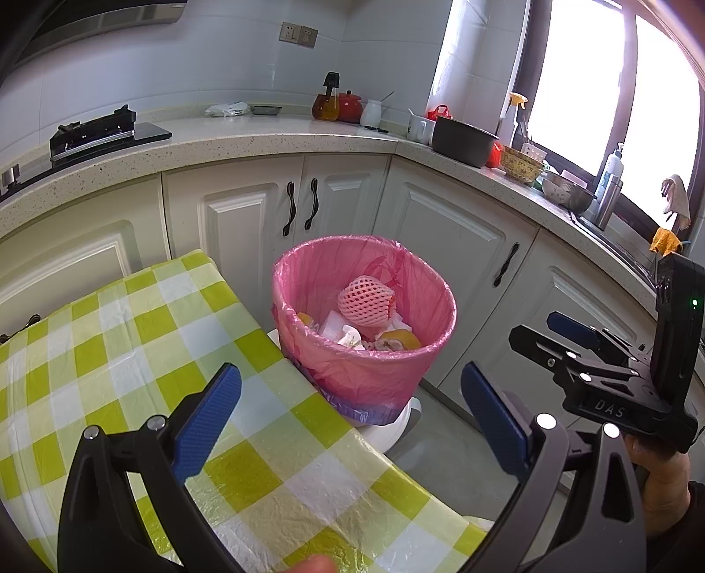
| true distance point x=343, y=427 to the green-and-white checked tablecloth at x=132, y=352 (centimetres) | 27.2 |
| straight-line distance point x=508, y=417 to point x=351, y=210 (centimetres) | 71.7 |
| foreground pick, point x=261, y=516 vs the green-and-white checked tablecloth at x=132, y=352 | point x=261, y=516 |
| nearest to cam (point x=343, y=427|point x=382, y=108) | point x=343, y=427 |
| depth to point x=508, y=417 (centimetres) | 6.6 |
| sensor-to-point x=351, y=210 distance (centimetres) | 73.2 |
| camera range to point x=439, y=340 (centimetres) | 27.9 |
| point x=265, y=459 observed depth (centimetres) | 21.2 |
